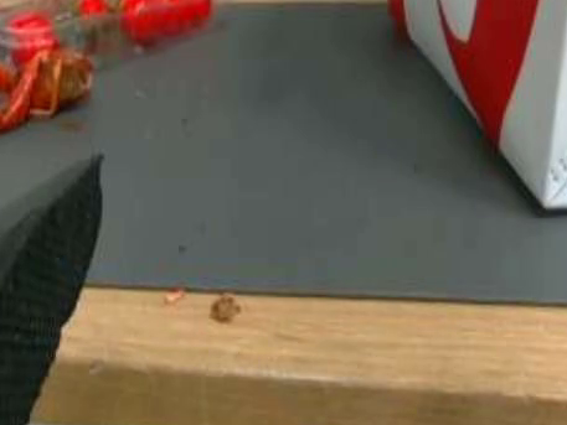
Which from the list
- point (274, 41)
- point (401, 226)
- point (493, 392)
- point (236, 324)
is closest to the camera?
point (493, 392)

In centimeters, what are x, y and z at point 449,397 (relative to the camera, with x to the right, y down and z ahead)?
(4.8, 4.0, 17.7)

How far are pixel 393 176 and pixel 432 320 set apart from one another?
3.50 inches

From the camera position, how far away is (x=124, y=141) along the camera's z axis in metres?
0.328

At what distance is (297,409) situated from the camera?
188 millimetres

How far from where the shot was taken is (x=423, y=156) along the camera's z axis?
296mm

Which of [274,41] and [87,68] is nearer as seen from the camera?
[87,68]

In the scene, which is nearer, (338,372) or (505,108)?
(338,372)

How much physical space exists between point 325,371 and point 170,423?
52 millimetres

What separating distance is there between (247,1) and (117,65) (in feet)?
0.637

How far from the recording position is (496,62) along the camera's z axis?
271 mm

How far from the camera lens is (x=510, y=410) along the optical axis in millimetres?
175

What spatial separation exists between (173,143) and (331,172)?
9.0cm

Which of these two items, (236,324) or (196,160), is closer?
(236,324)

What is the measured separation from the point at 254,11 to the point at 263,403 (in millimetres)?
402

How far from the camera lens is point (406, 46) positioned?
0.444 metres

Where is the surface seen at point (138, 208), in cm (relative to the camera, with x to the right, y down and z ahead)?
(-6.5, -0.2, 27.1)

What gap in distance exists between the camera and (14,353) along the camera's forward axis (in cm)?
8.8

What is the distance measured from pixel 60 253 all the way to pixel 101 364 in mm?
100

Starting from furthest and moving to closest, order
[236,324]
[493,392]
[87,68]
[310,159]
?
[87,68] > [310,159] > [236,324] > [493,392]

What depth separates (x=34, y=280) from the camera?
9.4cm

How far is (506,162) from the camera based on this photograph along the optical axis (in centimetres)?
28.6

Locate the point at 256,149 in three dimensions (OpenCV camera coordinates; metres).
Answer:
(-0.014, -0.025, 0.312)
